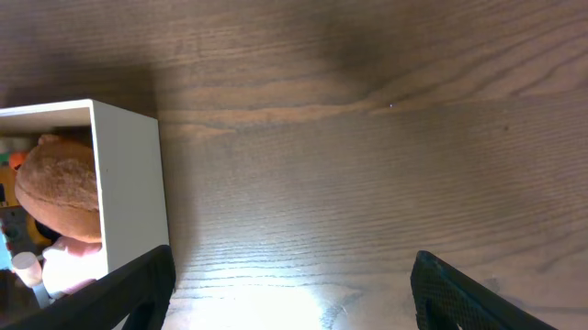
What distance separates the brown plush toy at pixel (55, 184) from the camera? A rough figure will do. About 22 centimeters
